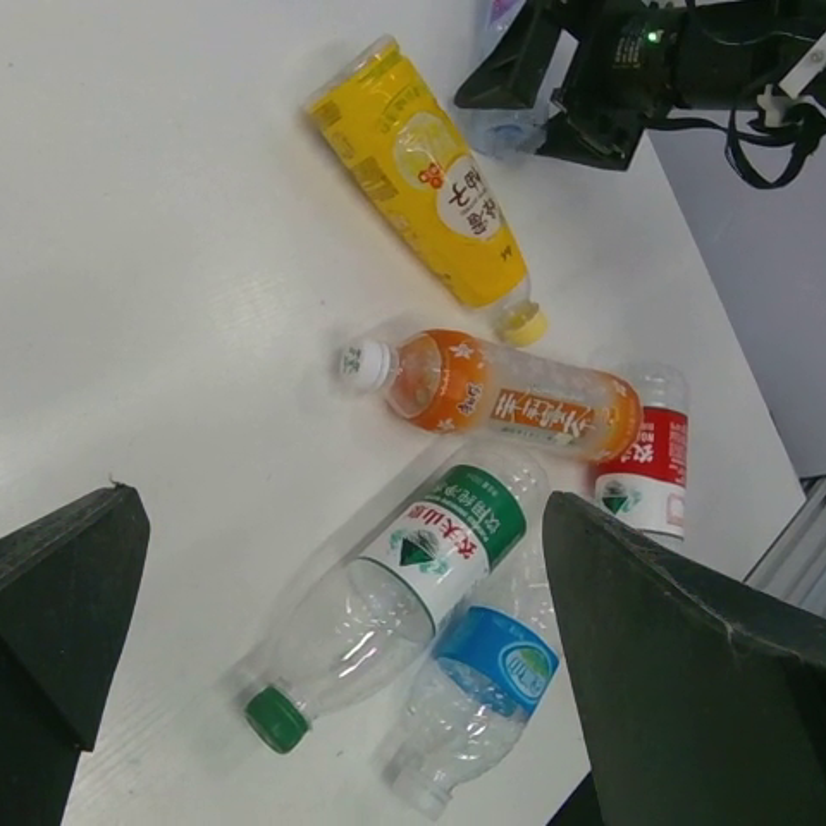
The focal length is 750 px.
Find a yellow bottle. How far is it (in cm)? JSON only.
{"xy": [393, 136], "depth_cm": 43.7}
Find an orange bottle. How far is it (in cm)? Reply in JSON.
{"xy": [463, 386], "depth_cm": 43.6}
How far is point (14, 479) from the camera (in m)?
0.36
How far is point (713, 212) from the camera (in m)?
0.70
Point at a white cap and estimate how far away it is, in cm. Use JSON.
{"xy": [367, 360], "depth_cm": 42.5}
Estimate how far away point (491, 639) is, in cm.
44.0
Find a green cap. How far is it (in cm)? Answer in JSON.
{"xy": [271, 713], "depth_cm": 37.3}
